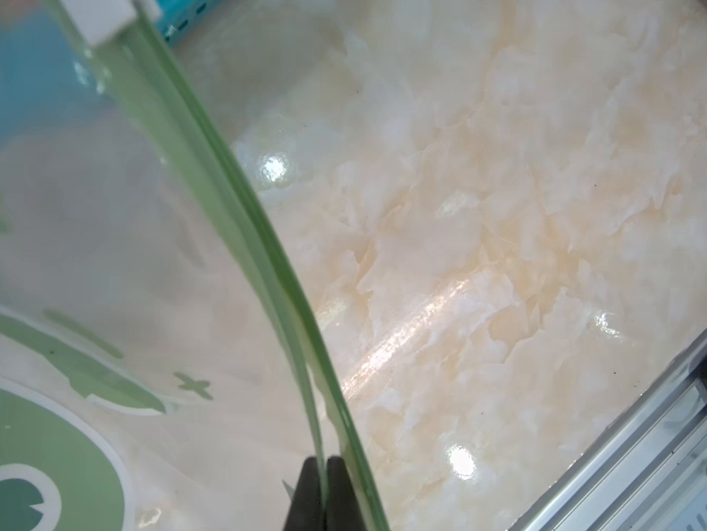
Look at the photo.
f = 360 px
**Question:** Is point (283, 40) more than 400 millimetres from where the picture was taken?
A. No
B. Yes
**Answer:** A.

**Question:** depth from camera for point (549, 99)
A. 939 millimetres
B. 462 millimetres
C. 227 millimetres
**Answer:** C.

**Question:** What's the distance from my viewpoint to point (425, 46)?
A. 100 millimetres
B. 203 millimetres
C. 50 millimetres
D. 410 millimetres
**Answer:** B.

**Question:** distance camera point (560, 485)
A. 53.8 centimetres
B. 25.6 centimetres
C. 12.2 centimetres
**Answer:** B.

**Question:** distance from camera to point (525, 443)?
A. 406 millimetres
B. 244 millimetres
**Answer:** B.

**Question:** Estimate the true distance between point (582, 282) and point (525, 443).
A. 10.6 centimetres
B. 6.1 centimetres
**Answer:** A.

